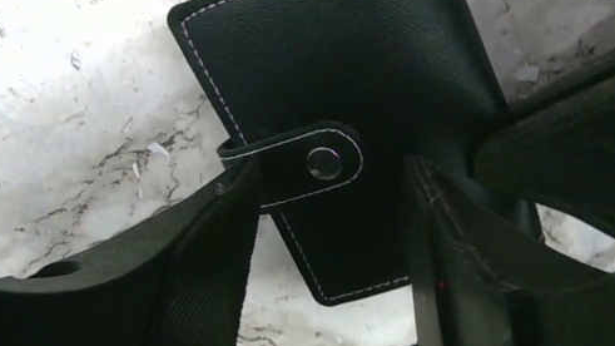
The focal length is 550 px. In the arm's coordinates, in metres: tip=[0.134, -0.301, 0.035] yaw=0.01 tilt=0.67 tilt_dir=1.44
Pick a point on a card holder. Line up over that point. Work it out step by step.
Card holder: pixel (332, 45)
Going straight down, the gripper lands at: (331, 167)
Gap right in the picture ≈ 0.000 m
Gap up in the picture ≈ 0.034 m
Picture right, in the arm's axes = (cos(yaw), sin(yaw)) = (cos(0.01), sin(0.01)) = (1.000, 0.010)
Picture up, in the arm's axes = (-sin(yaw), cos(yaw)) = (-0.010, 1.000)
Move = gap right × picture right + gap up × picture up = 0.000 × (1.000, 0.010) + 0.034 × (-0.010, 1.000) = (0.000, 0.034) m
Goal = tip + move = (0.134, -0.301) + (0.000, 0.034) = (0.134, -0.267) m
Length of the move = √(0.000² + 0.034²) = 0.034 m
Lined up before the move (within 0.02 m)? 0.034 ≥ 0.02, so no
